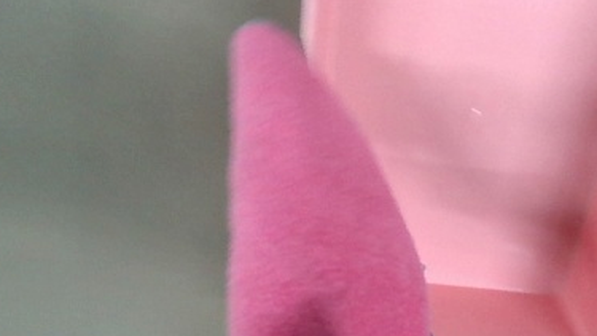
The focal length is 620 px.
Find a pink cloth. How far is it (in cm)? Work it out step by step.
Location: (325, 271)
Opposite edges: (230, 263), (419, 263)
Size in the image = 419 - 230 = 189 px
Real size ≈ 5.2 cm
Depth = focal length · real size / size in the image = 620 · 5.2 / 189 = 17.1 cm
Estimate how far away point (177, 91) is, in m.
0.452
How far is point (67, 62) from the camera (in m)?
0.441
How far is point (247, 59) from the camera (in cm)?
21.5
